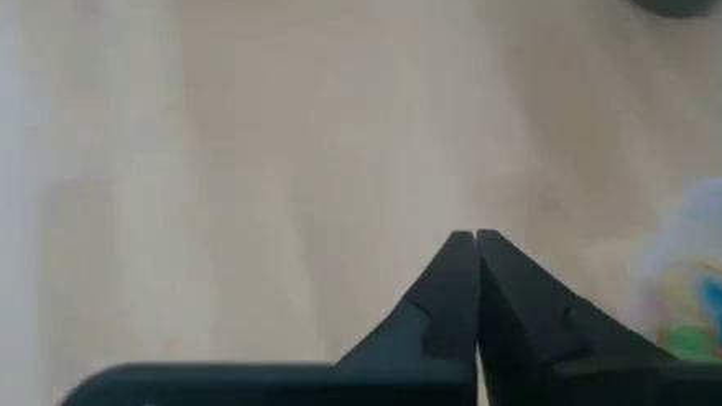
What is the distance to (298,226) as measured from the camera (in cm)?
29.4

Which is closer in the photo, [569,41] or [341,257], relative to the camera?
[341,257]

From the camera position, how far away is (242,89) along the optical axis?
324 mm

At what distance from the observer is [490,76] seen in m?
0.311

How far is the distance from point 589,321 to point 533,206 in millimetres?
228

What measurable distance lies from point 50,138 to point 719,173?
0.382 meters

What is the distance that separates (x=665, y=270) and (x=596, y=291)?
3.9cm

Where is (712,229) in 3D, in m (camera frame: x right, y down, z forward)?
(0.189, 0.014, 0.270)

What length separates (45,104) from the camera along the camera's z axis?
33.3cm

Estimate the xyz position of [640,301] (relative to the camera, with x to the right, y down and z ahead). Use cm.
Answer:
(14.3, 5.0, 26.2)

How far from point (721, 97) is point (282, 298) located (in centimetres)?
27.6

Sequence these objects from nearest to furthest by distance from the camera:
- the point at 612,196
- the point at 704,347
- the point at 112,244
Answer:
the point at 704,347
the point at 612,196
the point at 112,244

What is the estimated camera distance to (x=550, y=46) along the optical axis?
1.027 feet

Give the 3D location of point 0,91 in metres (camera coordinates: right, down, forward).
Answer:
(-0.214, -0.068, 0.339)

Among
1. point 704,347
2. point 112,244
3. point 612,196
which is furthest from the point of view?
point 112,244

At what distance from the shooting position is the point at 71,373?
283mm

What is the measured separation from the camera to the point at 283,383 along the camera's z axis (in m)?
0.036

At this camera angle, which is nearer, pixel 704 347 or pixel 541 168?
pixel 704 347

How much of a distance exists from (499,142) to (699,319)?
0.138 meters

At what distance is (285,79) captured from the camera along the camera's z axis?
323 mm

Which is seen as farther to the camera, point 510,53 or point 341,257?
point 510,53

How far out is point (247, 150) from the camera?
311mm

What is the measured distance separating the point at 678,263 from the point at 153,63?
0.322 metres
